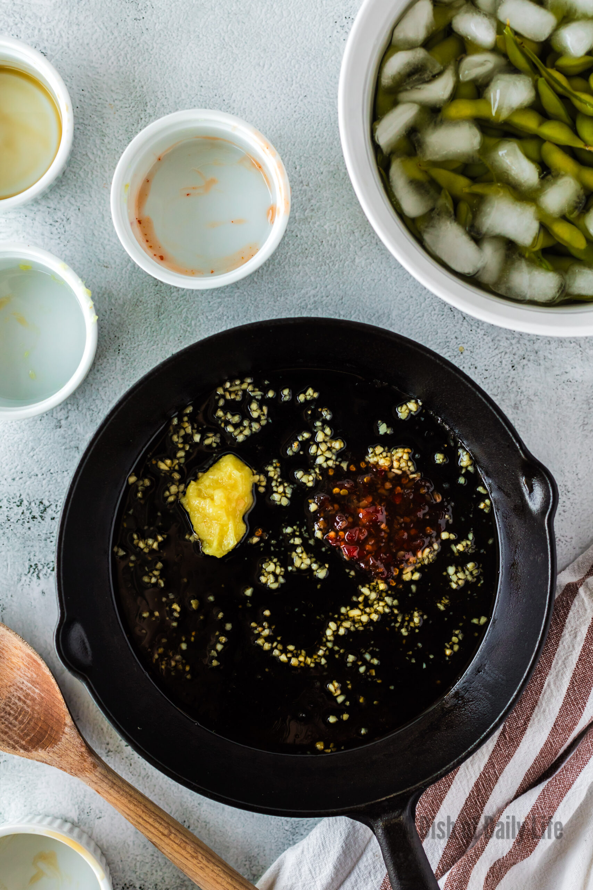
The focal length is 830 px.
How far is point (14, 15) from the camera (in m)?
0.44
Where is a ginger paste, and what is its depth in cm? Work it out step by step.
Position in the image: (220, 504)
Endpoints: (210, 555), (230, 454)
Apparent size = √((230 - 210)² + (555 - 454)²) = 103 px
True size ≈ 5.5 cm
Depth = focal length × true size / apparent size = 830 × 5.5 / 103 = 44.3 cm
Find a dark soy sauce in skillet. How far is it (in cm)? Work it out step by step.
Position in the image: (295, 616)
Endpoints: (298, 752), (306, 373)
Apparent size = √((306 - 298)² + (752 - 373)²) = 379 px
True size ≈ 20.5 cm
Depth = focal length × true size / apparent size = 830 × 20.5 / 379 = 44.9 cm
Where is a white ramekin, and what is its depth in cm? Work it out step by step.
Position in the image: (168, 139)
Endpoints: (111, 205), (283, 167)
Apparent size = √((283 - 111)² + (205 - 167)²) = 176 px
True size ≈ 8.8 cm
Depth = focal length × true size / apparent size = 830 × 8.8 / 176 = 41.5 cm
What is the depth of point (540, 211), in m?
0.36
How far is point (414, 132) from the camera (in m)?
0.36
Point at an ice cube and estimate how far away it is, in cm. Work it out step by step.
Position in the image: (530, 282)
Endpoints: (500, 278), (563, 288)
Apparent size = √((563 - 500)² + (288 - 278)²) = 64 px
True size ≈ 2.9 cm
Depth = focal length × true size / apparent size = 830 × 2.9 / 64 = 37.6 cm
